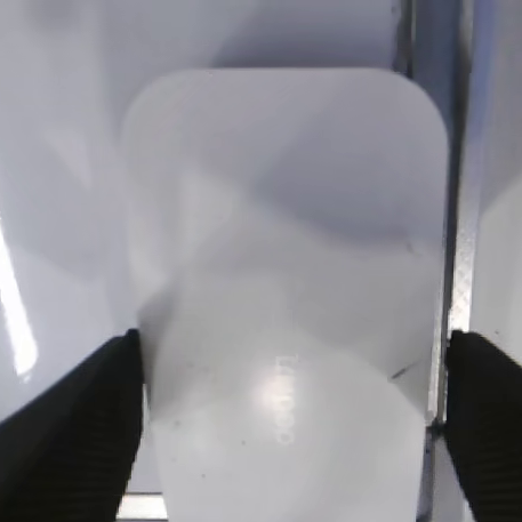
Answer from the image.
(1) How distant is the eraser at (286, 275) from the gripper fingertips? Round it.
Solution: 2 centimeters
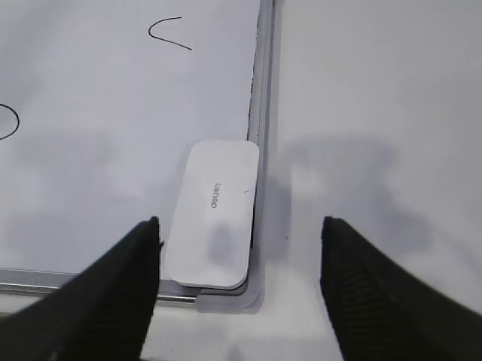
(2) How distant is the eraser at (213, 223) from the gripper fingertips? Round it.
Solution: 16 centimeters
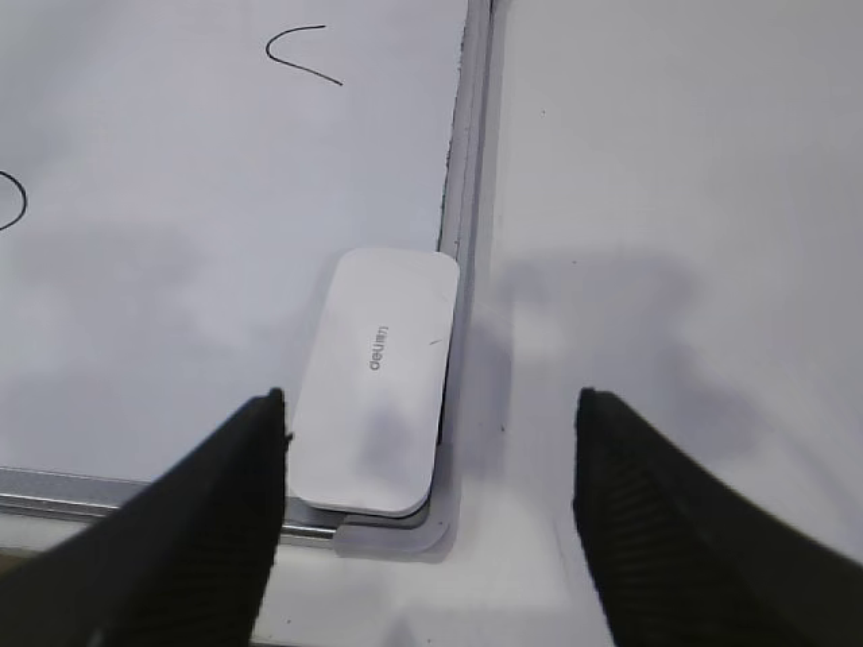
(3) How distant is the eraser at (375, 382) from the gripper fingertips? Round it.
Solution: 17 centimeters
